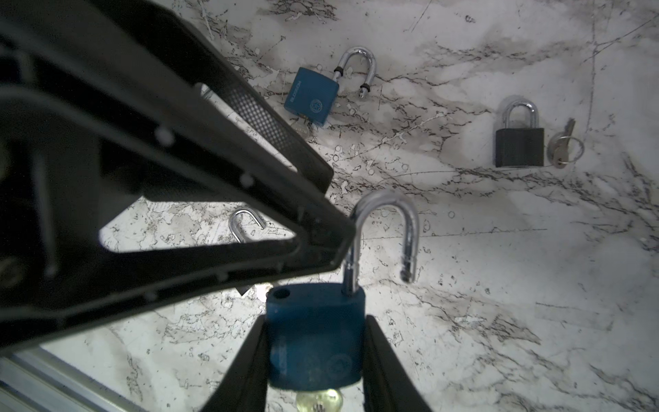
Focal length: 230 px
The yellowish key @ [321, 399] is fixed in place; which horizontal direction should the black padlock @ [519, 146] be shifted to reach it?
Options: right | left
left
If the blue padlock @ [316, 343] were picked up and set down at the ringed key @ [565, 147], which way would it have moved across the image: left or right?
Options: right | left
right
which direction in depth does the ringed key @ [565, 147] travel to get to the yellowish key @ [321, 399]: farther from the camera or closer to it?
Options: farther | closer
closer
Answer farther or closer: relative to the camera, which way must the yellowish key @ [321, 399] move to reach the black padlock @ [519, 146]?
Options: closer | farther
farther
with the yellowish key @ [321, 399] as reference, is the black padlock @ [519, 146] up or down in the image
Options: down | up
up
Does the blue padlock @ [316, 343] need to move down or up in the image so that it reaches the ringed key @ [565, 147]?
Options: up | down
up
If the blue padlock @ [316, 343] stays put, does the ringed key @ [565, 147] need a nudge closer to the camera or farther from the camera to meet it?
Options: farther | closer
closer
